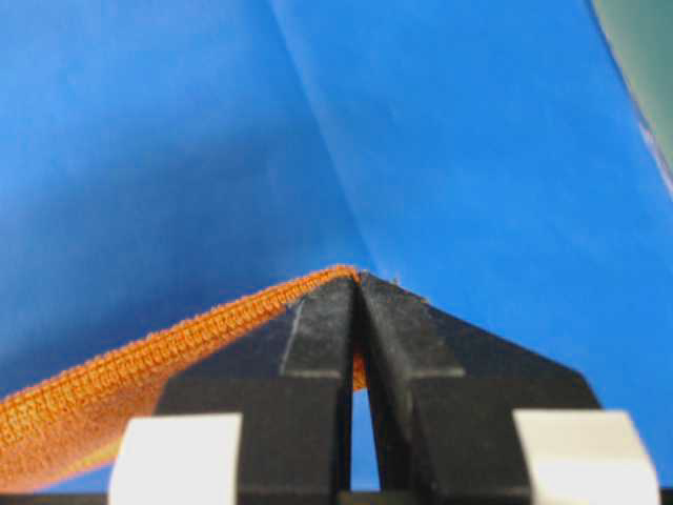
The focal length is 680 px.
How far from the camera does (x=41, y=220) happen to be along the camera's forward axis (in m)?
0.311

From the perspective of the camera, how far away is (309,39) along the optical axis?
36.3cm

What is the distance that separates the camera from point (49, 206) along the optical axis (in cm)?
31.4

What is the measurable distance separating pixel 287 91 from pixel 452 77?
9.2 centimetres

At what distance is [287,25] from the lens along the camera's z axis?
1.190 ft

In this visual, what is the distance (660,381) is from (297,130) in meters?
0.223

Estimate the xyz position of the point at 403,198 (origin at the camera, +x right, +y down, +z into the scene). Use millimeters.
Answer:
(36, -33, 350)

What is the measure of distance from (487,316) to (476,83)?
12.9cm

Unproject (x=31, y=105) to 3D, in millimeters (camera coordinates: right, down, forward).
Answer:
(-143, -75, 325)

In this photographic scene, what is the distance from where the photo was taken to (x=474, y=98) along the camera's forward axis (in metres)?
0.373

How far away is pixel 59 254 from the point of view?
0.309m

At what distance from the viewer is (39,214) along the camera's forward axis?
0.312m

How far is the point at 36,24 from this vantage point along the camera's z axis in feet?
1.104

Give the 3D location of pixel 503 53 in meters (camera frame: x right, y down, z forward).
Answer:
(0.096, -0.117, 0.383)

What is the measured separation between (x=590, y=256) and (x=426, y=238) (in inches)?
3.46

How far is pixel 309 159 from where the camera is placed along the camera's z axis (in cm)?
34.5

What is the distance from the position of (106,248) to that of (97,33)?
4.42 inches

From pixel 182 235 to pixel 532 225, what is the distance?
0.587ft

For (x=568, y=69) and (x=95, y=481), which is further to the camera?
(x=568, y=69)

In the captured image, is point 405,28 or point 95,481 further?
point 405,28
